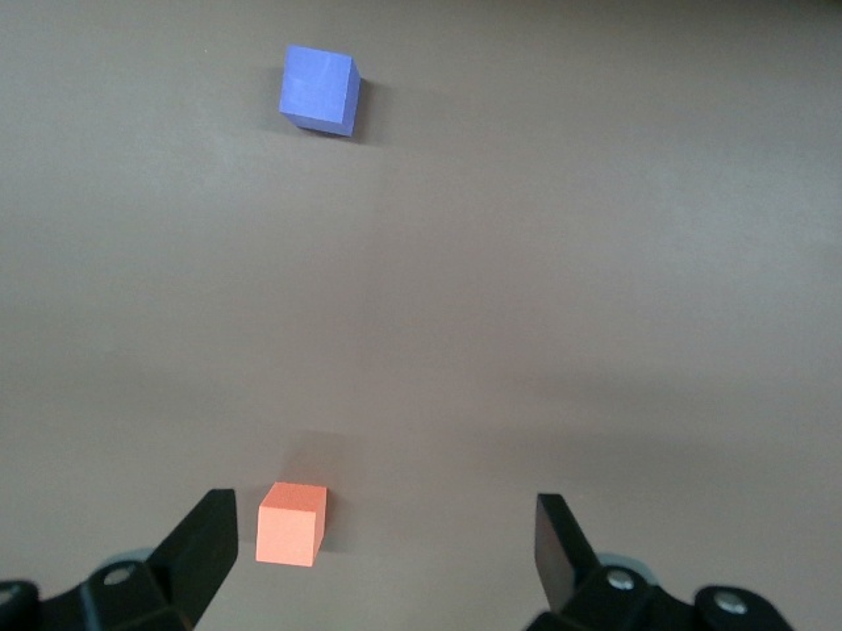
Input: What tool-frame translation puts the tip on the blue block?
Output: left 3.2 inches; up 9.1 inches; forward 12.9 inches
